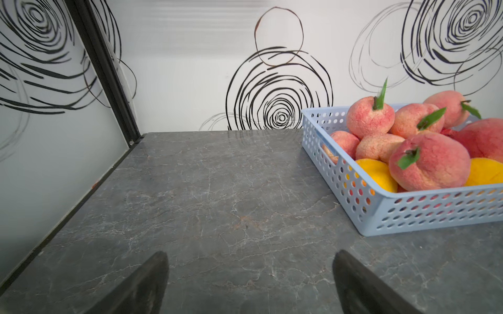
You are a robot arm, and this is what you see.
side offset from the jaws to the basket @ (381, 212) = right by 152 mm
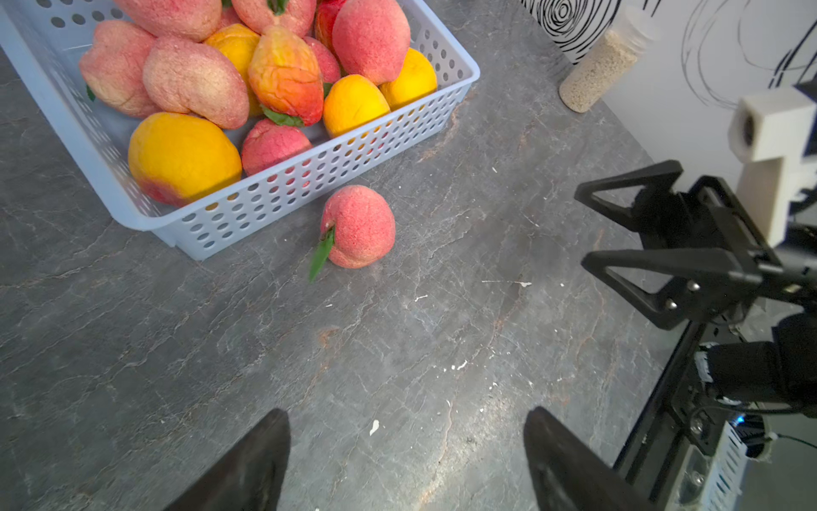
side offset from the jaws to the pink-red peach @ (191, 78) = left by 148 mm
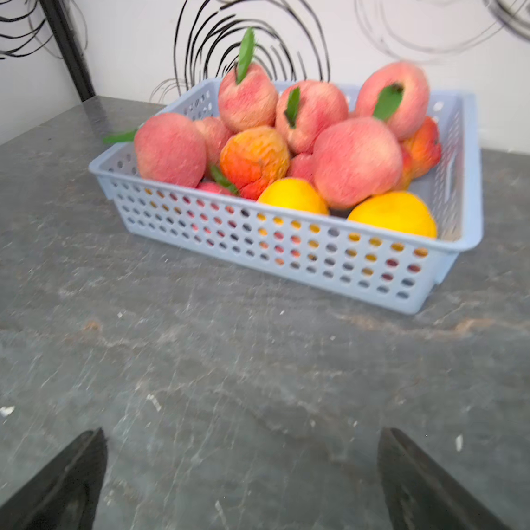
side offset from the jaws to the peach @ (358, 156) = right by 89 mm
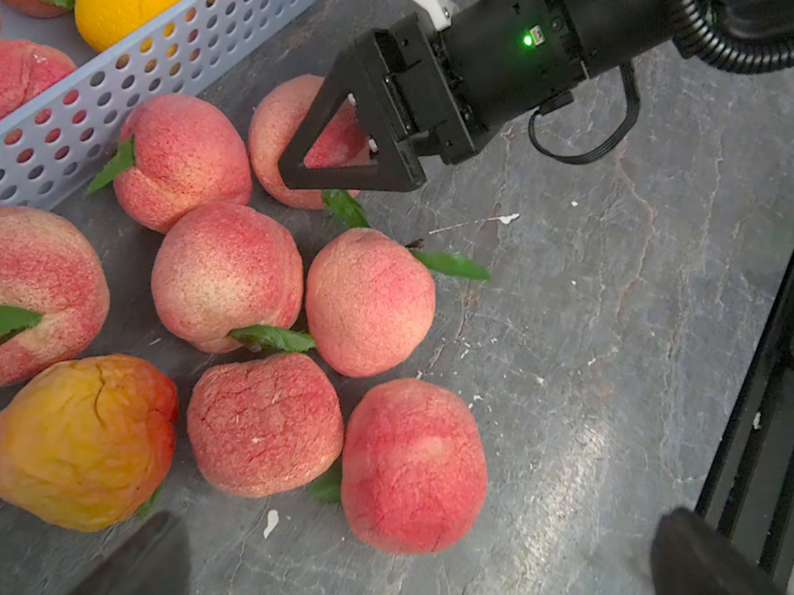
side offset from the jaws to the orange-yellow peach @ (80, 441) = left by 131 mm
